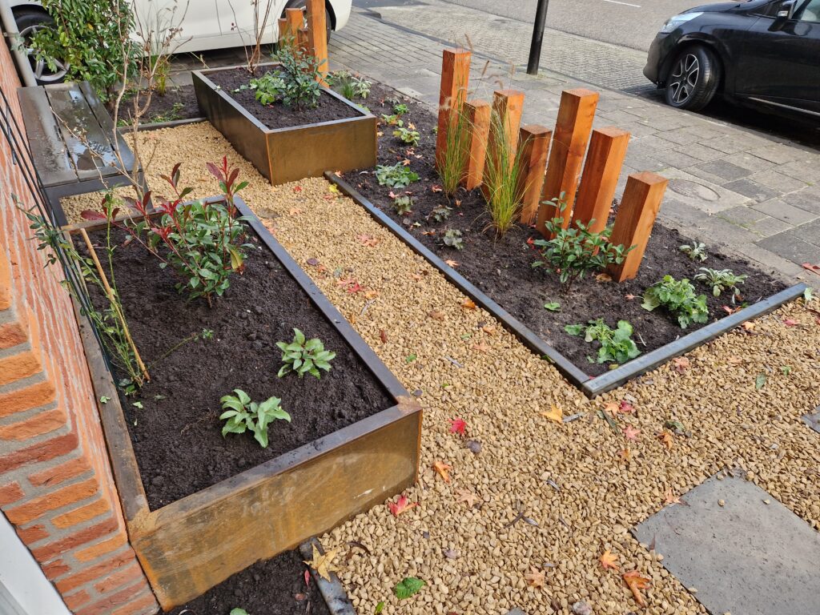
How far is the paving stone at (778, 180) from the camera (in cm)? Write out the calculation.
Edge pixels: (753, 183), (813, 175)
Real size ≈ 43.0 cm
Apparent size = √((813 − 753)² + (183 − 175)²) = 61 px
Focal length ≈ 550 px
Depth = focal length × real size / apparent size = 550 × 43.0 / 61 = 387.7 cm
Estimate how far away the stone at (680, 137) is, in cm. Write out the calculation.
Edge pixels: (656, 136), (692, 129)
Real size ≈ 30.8 cm
Apparent size = √((692 − 656)² + (136 − 129)²) = 37 px
Depth = focal length × real size / apparent size = 550 × 30.8 / 37 = 457.8 cm
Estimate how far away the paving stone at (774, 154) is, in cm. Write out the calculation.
Edge pixels: (746, 152), (809, 152)
Real size ≈ 49.6 cm
Apparent size = 809 − 746 = 63 px
Depth = focal length × real size / apparent size = 550 × 49.6 / 63 = 433.0 cm
